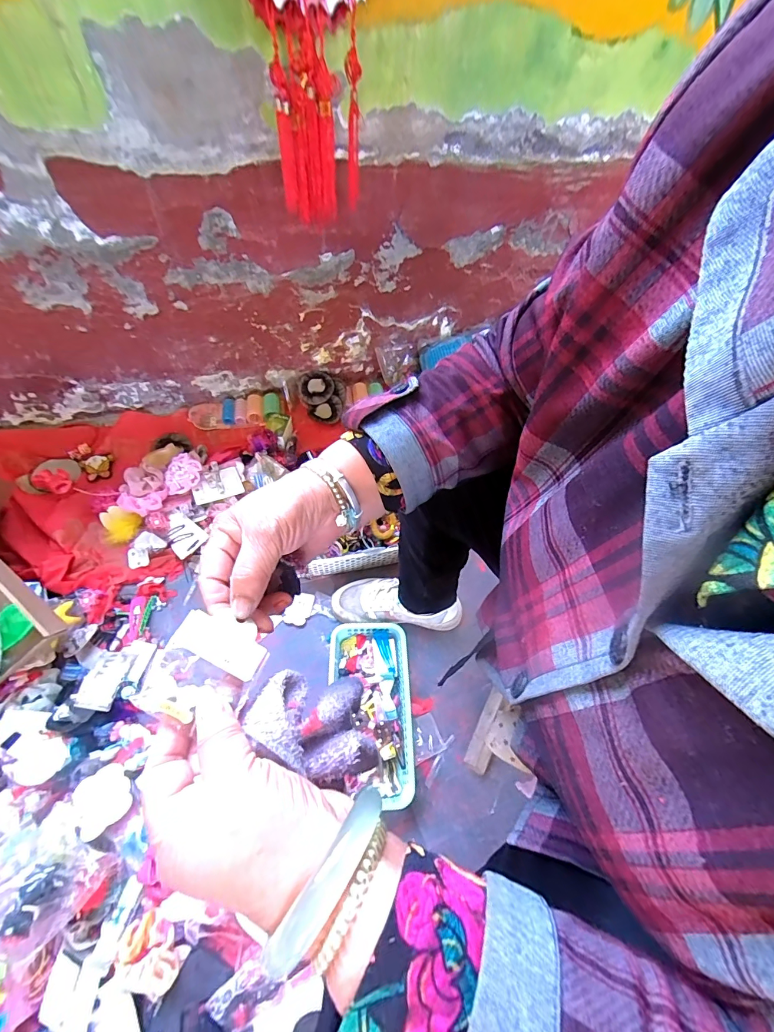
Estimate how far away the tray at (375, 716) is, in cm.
66.0
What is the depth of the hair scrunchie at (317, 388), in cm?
107.0
